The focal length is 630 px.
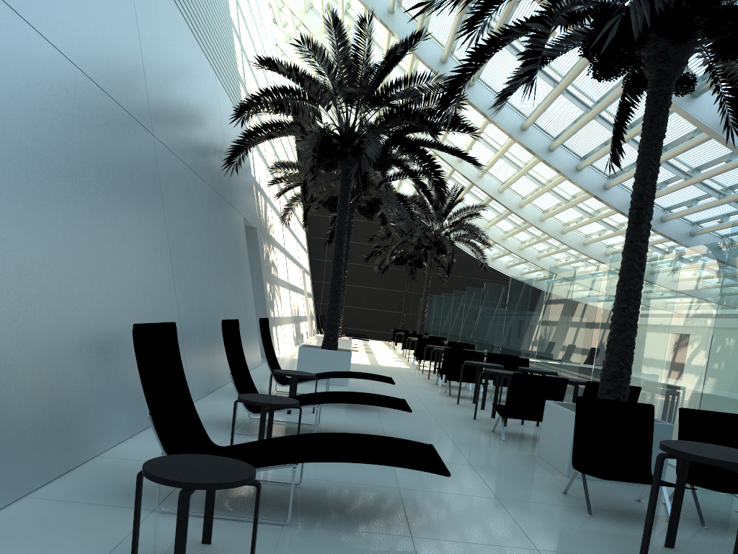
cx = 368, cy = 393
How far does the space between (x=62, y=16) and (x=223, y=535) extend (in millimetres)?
4636

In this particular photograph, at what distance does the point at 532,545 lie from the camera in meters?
4.13

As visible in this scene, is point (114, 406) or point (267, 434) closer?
point (114, 406)

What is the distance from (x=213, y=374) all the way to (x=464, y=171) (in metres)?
17.3

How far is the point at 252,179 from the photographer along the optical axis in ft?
52.3

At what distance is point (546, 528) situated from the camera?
14.9 feet

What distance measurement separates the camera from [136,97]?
7071 mm

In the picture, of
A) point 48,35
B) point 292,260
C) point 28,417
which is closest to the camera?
point 28,417

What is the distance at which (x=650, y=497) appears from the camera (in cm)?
401

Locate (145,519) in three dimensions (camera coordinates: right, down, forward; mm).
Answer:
(-1346, 754, 3792)

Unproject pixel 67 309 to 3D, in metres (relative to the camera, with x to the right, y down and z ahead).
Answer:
(-2.30, -0.64, 4.79)

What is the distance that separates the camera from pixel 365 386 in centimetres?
1226

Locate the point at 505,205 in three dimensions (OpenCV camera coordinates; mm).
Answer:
(5159, -7126, 23734)

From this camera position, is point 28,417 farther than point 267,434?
No

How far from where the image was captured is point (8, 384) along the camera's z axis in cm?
388

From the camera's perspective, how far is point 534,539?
4.26 metres

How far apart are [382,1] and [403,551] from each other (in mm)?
17628

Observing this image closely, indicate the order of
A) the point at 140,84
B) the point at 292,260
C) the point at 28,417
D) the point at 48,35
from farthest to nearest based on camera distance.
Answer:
1. the point at 292,260
2. the point at 140,84
3. the point at 48,35
4. the point at 28,417

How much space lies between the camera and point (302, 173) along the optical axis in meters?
16.5

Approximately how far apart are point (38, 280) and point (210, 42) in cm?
976

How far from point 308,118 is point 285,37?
66.5 ft

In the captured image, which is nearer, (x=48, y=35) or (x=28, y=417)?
(x=28, y=417)

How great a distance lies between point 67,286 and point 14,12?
192 cm
